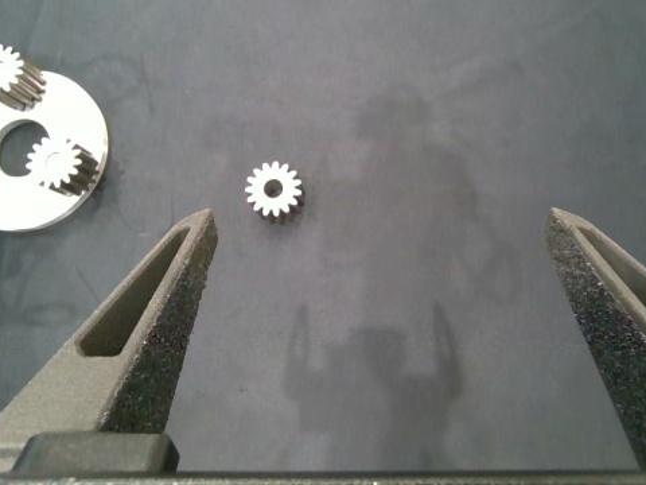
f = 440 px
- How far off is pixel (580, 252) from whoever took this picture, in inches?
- 4.1 inches
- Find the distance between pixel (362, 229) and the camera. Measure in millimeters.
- 339 millimeters
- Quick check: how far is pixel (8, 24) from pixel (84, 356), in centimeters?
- 44.5 centimeters
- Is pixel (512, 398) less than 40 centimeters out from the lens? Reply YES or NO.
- YES
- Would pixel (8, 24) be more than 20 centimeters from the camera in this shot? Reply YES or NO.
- YES
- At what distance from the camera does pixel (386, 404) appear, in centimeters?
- 31.5 centimeters
